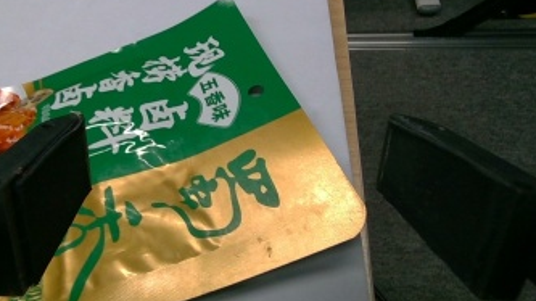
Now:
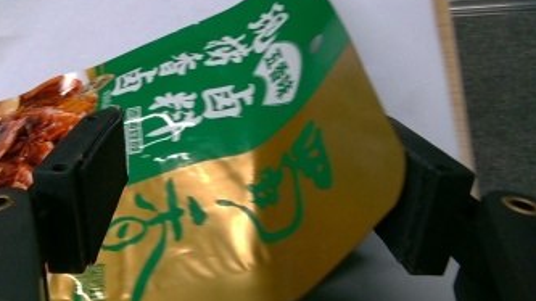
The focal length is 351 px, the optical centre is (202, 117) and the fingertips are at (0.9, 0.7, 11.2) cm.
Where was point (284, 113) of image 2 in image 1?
[219, 134]
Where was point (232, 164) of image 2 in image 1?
[166, 172]
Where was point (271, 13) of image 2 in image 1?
[206, 45]
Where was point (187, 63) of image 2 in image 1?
[125, 80]
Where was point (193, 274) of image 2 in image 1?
[130, 271]
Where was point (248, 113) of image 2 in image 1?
[181, 126]
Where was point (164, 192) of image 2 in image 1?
[103, 198]
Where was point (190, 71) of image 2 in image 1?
[128, 88]
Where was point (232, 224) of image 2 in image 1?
[166, 223]
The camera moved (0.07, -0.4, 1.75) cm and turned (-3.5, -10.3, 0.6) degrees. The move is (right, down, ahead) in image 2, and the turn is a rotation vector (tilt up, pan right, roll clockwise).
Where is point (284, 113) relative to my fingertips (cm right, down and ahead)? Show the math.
In image 1: (219, 134)
Lens distortion: small
With the camera's turn undone = (219, 134) rotated by (3.5, 10.3, -0.6) degrees = (284, 112)
Disparity in y = 112 - 113 = -1 px, too small to triangulate
Estimated depth ~ 14.1 cm
Right of the camera = (x - centre x) * depth / focal length = (284 - 202) * 14.1 / 351 = 3.3 cm
Down from the camera = (y - centre y) * depth / focal length = (113 - 117) * 14.1 / 351 = -0.2 cm
Offset = (right, down, depth) - fingertips = (3.3, -0.2, 14.1) - (0.9, 0.7, 11.2) = (2.4, -0.9, 2.9) cm
Would closing now pinch that exact spot? no
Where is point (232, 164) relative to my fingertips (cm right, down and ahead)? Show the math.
In image 1: (166, 172)
Lens distortion: small
With the camera's turn undone = (166, 172) rotated by (3.5, 10.3, -0.6) degrees = (230, 150)
Disparity in y = 150 - 164 = -14 px
Pixels from centre = 150 - 117 = 33 px
Depth = (focal length * move down - pixels from centre * move ahead) / disparity = (351 * (-0.4) - 33 * 1.75) / (-14) = (-140.4 - 57.75) / (-14) = -198.15 / (-14) = 14.2 cm
Right of the camera = (x - centre x) * depth / focal length = (232 - 202) * 14.2 / 351 = 1.2 cm
Down from the camera = (y - centre y) * depth / focal length = (164 - 117) * 14.2 / 351 = 1.9 cm
Offset = (right, down, depth) - fingertips = (1.2, 1.9, 14.2) - (0.9, 0.7, 11.2) = (0.3, 1.2, 3.0) cm
Would closing now pinch that exact spot? no
